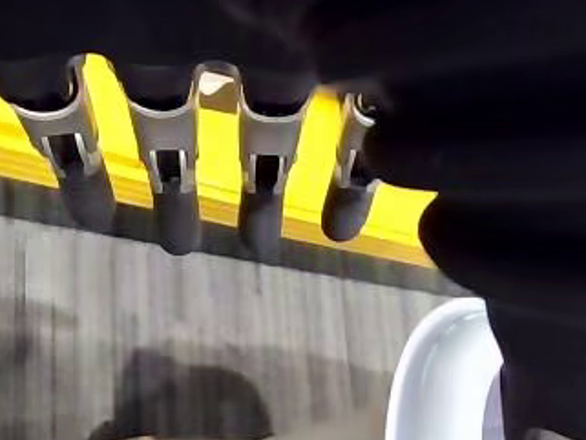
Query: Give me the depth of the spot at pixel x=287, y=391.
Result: It's 0.673 m away.
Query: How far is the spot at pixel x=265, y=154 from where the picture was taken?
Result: Somewhere near 0.158 m.
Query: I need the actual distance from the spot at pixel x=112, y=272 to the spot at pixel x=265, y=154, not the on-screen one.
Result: Estimated: 0.499 m.
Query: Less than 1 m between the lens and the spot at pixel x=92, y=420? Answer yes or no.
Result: yes
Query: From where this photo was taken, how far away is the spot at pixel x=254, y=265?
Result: I'd say 0.717 m.
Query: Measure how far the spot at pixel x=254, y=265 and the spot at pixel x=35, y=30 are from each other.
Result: Straight line: 0.633 m.
